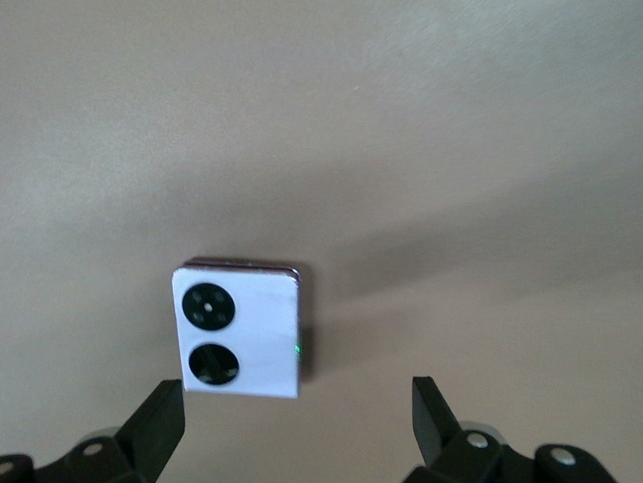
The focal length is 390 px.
I want to know how far the spot at pixel <495, 172> is from the spot at pixel <210, 237>. Give it in inches. Return JSON.
=> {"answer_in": 6.4}
Distance of the spot at pixel <495, 172> from the lens (inches)? Return JSON.
=> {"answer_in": 8.0}
What's the distance from my viewpoint to the spot at pixel <92, 452> (inches)? Return JSON.
=> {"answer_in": 4.0}
Quick one: depth of the spot at pixel <616, 238> (inches)? Return JSON.
=> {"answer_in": 8.2}
Along the viewing direction, how far away is the spot at pixel <210, 237> (inches)? Return JSON.
=> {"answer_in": 9.0}
Tell me the distance between the camera and the spot at pixel <382, 150>. Give it in inches. Return JSON.
=> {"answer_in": 8.0}
